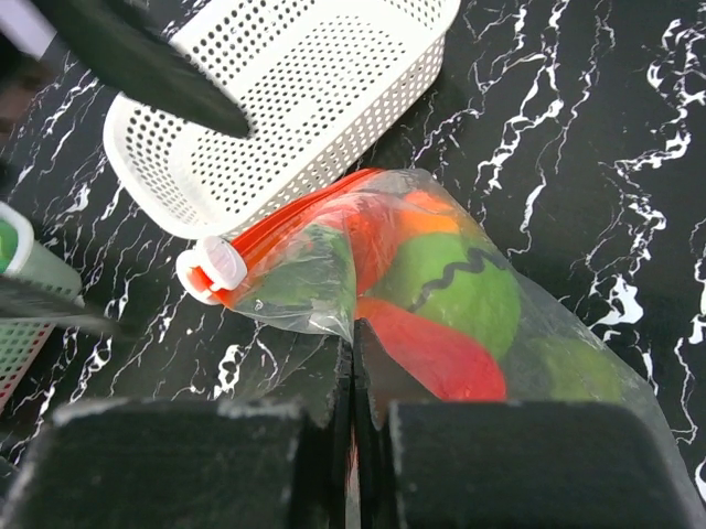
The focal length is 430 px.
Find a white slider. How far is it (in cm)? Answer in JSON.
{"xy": [218, 259], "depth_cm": 10.1}
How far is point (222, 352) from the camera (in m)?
0.420
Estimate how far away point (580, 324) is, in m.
0.333
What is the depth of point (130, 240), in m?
0.496
